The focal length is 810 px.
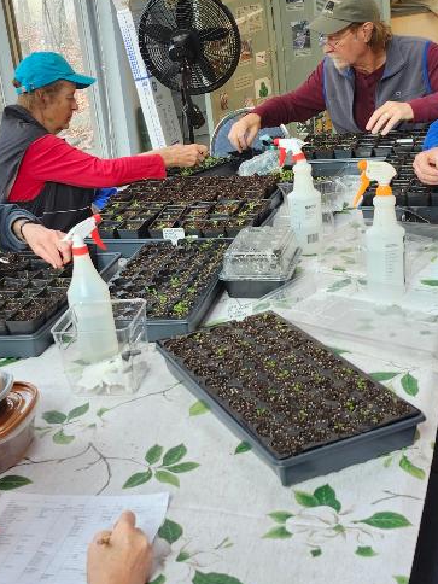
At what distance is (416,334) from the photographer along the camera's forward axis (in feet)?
5.41

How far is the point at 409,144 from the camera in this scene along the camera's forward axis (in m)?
2.85

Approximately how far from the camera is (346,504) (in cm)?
118

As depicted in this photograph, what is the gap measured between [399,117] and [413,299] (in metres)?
1.37

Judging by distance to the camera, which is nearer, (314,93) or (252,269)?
(252,269)

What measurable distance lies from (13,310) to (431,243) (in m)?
1.08

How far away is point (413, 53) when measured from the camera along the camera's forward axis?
3310 millimetres

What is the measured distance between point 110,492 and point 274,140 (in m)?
1.96

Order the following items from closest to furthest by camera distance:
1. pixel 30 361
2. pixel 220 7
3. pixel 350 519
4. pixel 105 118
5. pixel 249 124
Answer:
pixel 350 519 < pixel 30 361 < pixel 249 124 < pixel 220 7 < pixel 105 118

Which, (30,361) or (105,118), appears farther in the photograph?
(105,118)

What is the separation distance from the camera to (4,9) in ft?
13.1

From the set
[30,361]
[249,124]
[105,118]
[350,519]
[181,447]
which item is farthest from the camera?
[105,118]

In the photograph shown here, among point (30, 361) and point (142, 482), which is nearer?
point (142, 482)

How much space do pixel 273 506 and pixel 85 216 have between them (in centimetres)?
189

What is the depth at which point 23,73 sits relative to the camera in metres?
2.86

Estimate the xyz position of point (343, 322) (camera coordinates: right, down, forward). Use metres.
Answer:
(0.26, 0.07, 1.72)

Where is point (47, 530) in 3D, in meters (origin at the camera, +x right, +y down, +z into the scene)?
(-0.26, 0.36, 1.21)

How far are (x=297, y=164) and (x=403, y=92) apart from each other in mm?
1426

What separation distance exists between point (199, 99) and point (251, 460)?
156 inches

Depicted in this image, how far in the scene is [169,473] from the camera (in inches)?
51.2

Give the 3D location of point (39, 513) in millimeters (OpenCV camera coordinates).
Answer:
(-278, 344, 1254)

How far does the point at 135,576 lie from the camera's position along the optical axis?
1.06m

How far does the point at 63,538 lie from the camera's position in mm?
1188
